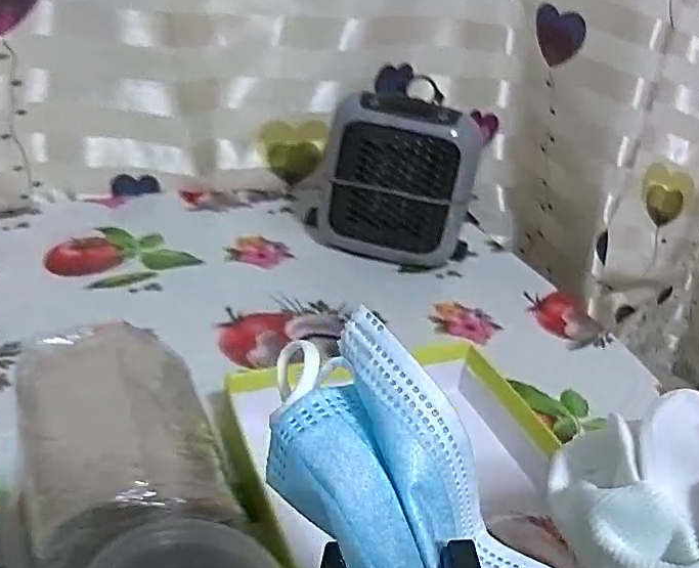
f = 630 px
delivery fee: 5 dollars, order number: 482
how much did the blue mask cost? can't tell from the photo
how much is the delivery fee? the delivery fee is 5 dollars.
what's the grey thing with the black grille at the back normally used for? warming up a room
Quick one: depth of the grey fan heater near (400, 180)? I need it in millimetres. Roughly 487 millimeters.
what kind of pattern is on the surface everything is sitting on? fruit and flowers on white
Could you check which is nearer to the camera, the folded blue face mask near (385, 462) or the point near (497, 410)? That would be the folded blue face mask.
